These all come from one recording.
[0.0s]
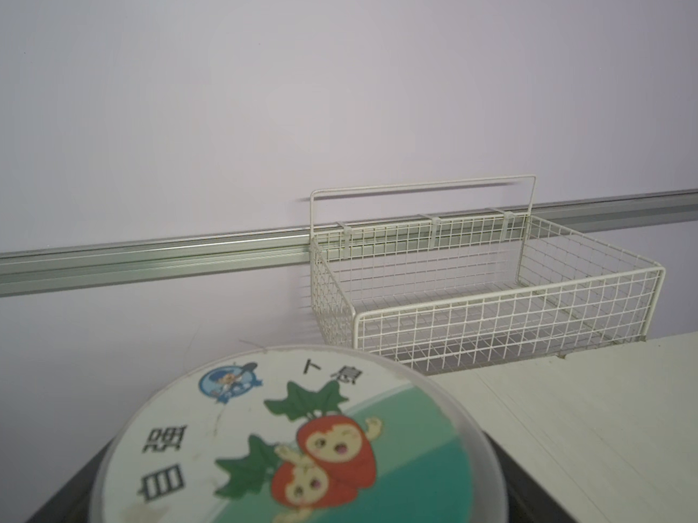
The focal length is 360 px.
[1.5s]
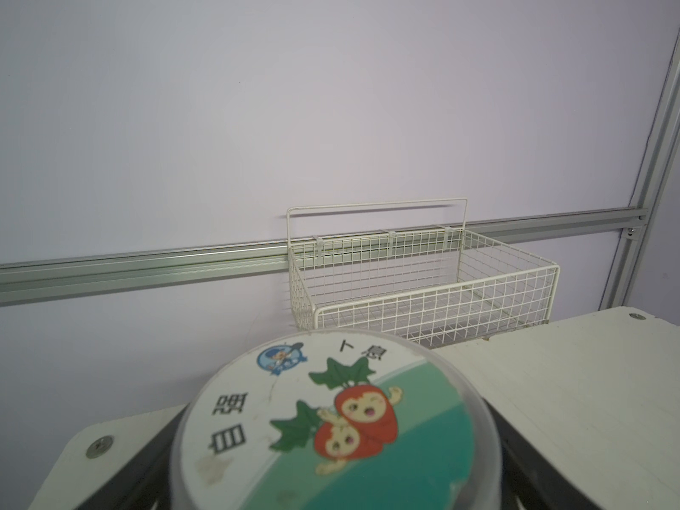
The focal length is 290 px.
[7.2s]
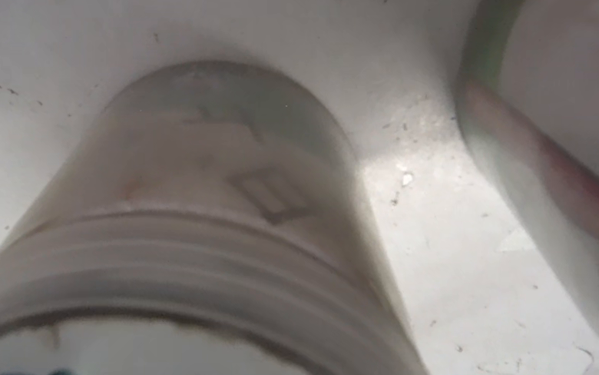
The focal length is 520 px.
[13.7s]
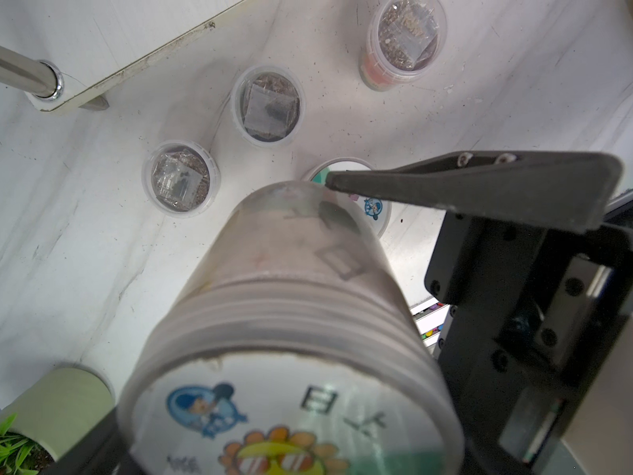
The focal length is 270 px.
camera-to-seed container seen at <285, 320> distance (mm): 52
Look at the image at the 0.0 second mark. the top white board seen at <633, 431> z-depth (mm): 233
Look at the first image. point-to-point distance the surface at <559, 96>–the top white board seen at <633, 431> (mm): 339
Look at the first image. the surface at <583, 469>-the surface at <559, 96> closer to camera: surface at <583, 469>
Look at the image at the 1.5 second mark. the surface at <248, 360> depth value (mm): 78
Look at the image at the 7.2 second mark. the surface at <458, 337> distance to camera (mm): 177
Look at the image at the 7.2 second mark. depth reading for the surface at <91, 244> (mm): 63
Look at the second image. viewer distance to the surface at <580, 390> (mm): 206
